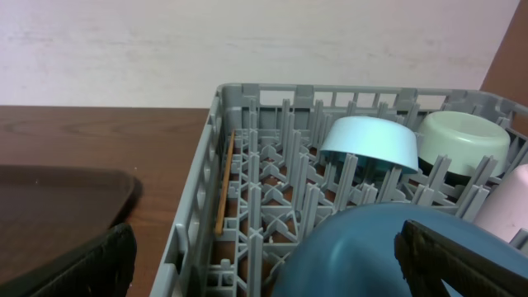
Is the dark brown serving tray @ 63,202 positioned less than 70cm from the arm's fingertips? Format: JSON

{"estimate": true}

Is the thin wooden stick @ 219,228 beyond where the jaws end up after a 8cm advance along their pointing direction? Format: JSON

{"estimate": true}

How much do the fingers need to go left or right to get in line with the thin wooden stick @ 219,228, in centimetres? Format: JSON Use signs: + is right.

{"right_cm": -4.7}

